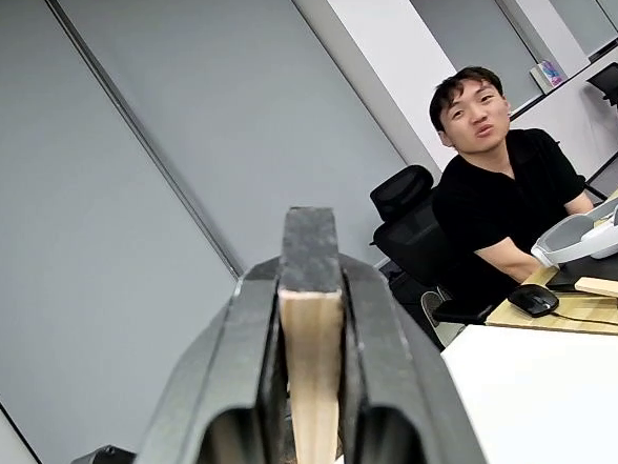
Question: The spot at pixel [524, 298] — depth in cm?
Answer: about 59.3 cm

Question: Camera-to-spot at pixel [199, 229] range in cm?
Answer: about 148.4 cm

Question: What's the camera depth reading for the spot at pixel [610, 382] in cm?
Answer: about 35.9 cm

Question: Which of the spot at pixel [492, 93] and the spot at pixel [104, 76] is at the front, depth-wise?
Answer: the spot at pixel [492, 93]

